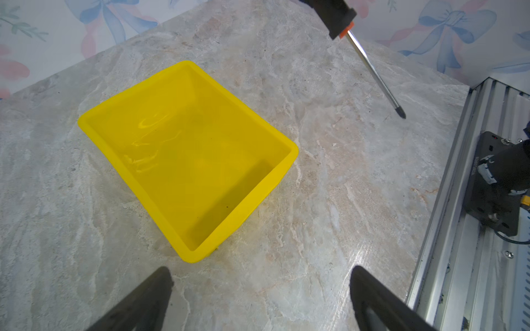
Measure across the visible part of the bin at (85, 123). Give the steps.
Physical size ≈ 17.3 cm
Edges: (134, 193), (247, 106)
Size in pixels = √((247 − 134)² + (193 − 106)²) = 143 px
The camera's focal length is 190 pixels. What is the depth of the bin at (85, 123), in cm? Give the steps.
Depth = focal length × physical size / size in pixels = 190 × 17.3 / 143 = 23.0 cm
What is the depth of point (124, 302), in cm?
6.8
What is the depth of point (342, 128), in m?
0.36
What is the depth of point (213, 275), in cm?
23.9
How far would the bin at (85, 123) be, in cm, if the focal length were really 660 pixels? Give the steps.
Depth = focal length × physical size / size in pixels = 660 × 17.3 / 143 = 79.8 cm
